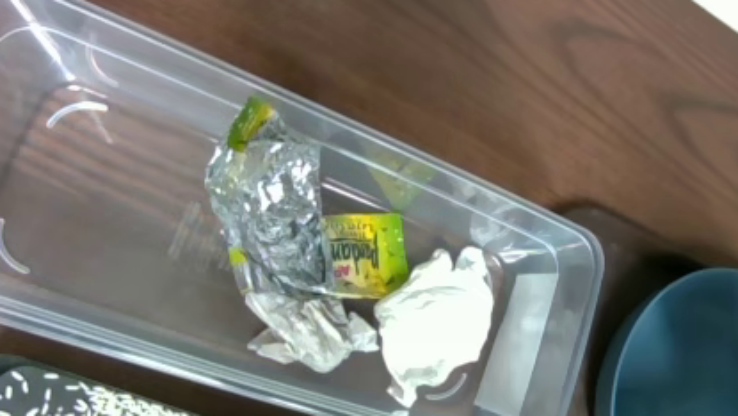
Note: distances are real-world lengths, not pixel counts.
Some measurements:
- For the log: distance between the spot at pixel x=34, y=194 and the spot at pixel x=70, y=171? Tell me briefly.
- The distance is about 2.1 centimeters.
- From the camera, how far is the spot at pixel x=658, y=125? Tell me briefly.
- I'd estimate 45.1 centimeters.
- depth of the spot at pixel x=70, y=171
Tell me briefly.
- 34.4 centimeters, roughly.
